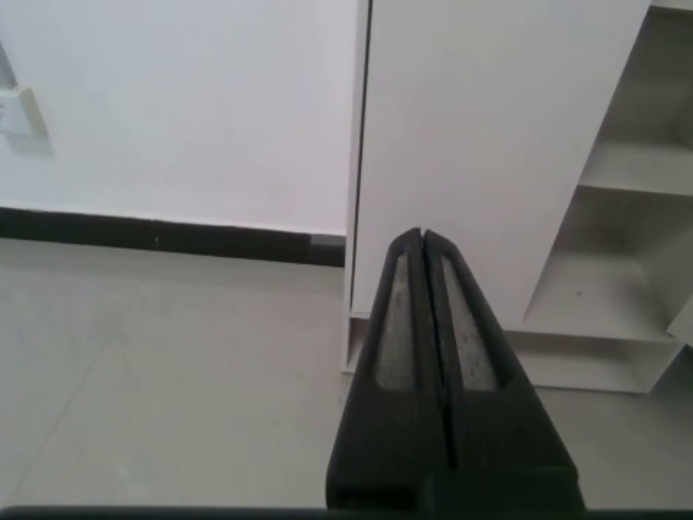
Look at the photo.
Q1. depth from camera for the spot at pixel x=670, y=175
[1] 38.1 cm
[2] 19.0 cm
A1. 1

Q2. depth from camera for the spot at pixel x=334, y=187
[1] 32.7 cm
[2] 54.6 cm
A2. 2

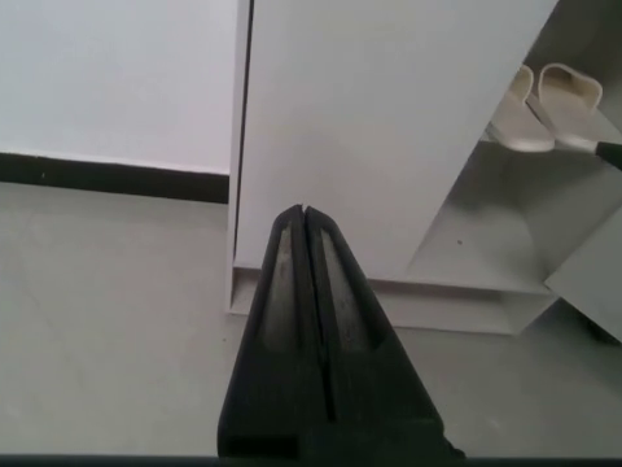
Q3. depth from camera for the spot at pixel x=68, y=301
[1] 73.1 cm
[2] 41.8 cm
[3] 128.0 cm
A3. 2

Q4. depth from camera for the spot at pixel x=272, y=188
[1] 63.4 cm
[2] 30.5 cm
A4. 2

